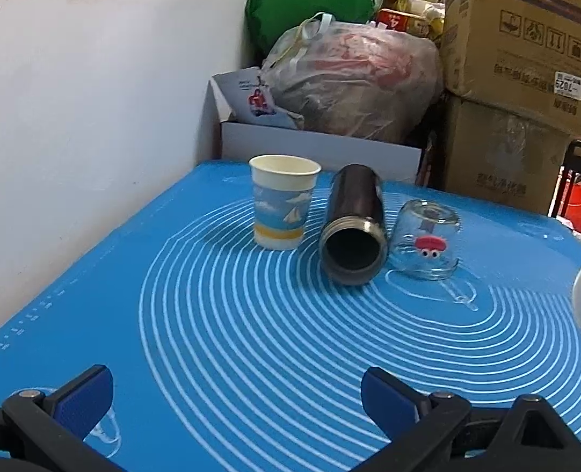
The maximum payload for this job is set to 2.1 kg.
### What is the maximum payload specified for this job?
The maximum payload specified for this job is 2.1 kg.

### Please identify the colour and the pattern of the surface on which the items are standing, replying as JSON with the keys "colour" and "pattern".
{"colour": "blue", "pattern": "thin white curved lines"}

### Who's closer to the camera, the surface at (x=459, y=348) or the surface at (x=573, y=258)? Tell me briefly.
The surface at (x=459, y=348) is closer.

### Give the depth of the surface at (x=34, y=304) relative to the camera. (Unit: inches) Tell me briefly.
Maybe 11.3 inches.

### Seen from the camera, which is farther off, the surface at (x=343, y=80) or the point seen at (x=238, y=354)? Tell me briefly.
The surface at (x=343, y=80), it's more distant.

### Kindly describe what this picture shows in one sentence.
The picture shows a paper cup, a dark cylindrical object and a clear glass or jar lying on its side on a blue surface with curved white lines, with cardboard boxes and plastic bags behind them and dark gripper fingers in the foreground.

